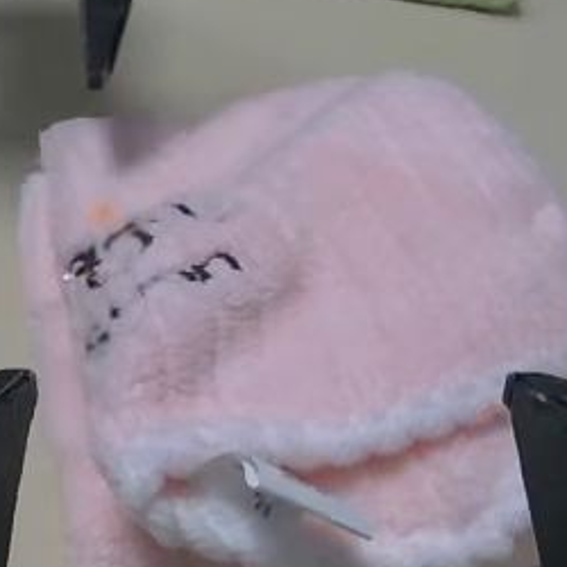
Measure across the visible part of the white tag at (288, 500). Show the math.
Actual size ≈ 3.5 cm
Edge pixels: (210, 462), (367, 539)
Size in pixels = √((367 − 210)² + (539 − 462)²) = 175 px
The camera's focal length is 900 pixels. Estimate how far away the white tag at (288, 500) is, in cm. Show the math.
Depth = focal length × actual size ÷ size in pixels = 900 × 3.5 ÷ 175 = 18.0 cm
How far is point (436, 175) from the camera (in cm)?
21.6
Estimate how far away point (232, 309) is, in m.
0.198
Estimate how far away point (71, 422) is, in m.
0.224
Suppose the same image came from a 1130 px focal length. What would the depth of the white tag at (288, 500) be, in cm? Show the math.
Depth = focal length × actual size ÷ size in pixels = 1130 × 3.5 ÷ 175 = 22.6 cm
